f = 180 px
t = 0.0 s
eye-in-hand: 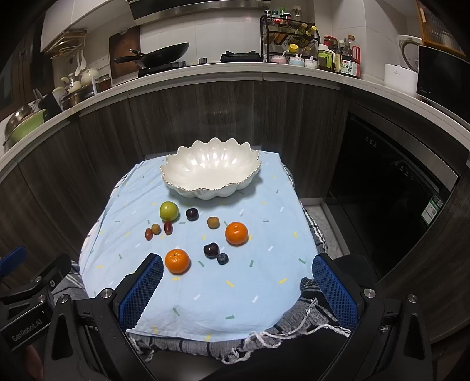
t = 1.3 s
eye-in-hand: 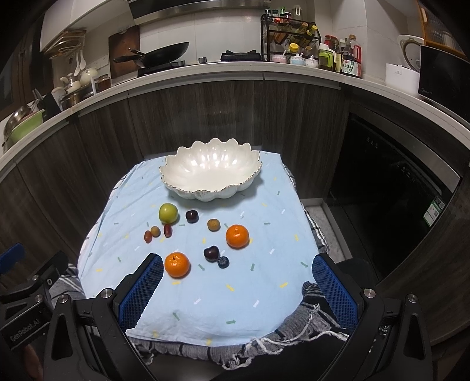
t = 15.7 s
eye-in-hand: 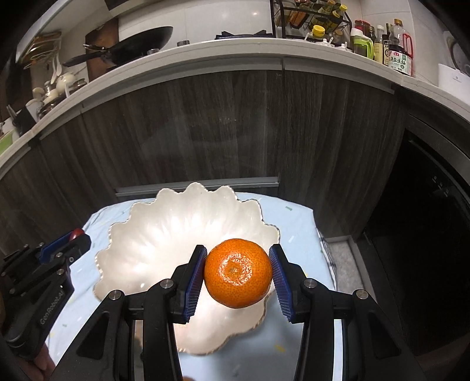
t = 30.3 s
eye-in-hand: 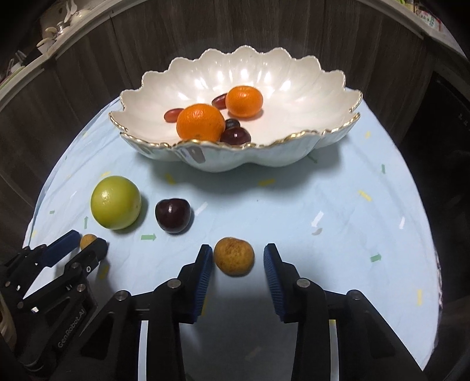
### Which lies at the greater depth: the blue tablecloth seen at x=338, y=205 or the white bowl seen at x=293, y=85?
It's the white bowl.

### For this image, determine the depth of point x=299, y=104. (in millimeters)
Depth: 220mm.

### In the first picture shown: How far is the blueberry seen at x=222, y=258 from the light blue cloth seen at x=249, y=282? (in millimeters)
Looks like 67mm.

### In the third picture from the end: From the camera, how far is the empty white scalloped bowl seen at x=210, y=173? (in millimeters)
About 558mm from the camera.

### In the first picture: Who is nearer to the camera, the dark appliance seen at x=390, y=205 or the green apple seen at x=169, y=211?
The green apple, by the look of it.

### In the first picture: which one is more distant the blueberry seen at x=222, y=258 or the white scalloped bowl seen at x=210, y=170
It's the white scalloped bowl.

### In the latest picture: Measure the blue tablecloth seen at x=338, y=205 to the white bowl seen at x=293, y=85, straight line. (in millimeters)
About 200mm apart.

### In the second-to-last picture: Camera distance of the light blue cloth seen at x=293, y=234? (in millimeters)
The light blue cloth seen at x=293, y=234 sits about 307mm away.

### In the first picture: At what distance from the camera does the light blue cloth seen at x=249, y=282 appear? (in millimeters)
It's 298mm away.

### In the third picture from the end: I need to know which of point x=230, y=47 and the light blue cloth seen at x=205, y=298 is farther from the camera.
Farther: point x=230, y=47

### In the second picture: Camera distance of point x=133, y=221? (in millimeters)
Around 410mm.

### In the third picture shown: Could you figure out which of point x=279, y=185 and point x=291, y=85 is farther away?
Point x=279, y=185 is further.

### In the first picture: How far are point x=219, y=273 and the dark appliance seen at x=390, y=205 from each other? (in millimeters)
It comes to 611mm.

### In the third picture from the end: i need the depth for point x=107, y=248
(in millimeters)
Its depth is about 342mm.

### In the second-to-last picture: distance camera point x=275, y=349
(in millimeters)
That's 175mm.

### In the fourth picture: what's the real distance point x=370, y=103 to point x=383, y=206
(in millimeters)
The distance is about 535mm.

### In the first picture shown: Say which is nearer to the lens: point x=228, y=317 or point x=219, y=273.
Point x=228, y=317, it seems.

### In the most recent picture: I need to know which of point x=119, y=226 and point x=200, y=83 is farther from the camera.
Point x=200, y=83 lies farther out.

